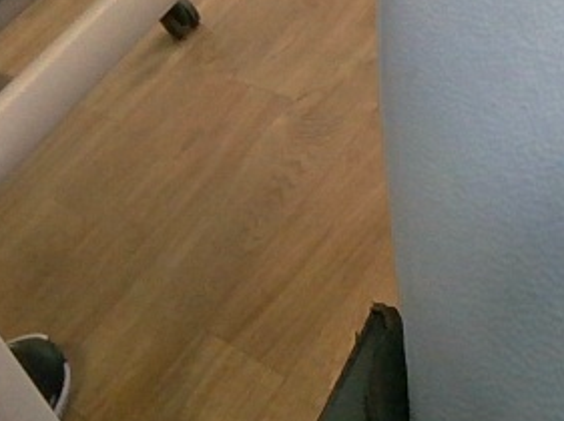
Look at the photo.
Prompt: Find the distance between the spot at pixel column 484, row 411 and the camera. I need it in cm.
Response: It's 7.1 centimeters away.

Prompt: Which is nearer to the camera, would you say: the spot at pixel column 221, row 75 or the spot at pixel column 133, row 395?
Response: Pretty sure it's the spot at pixel column 133, row 395.

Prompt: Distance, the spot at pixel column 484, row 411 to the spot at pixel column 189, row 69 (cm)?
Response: I get 100.1 centimeters.

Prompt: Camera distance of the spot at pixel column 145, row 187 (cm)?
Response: I'd estimate 91.7 centimeters.

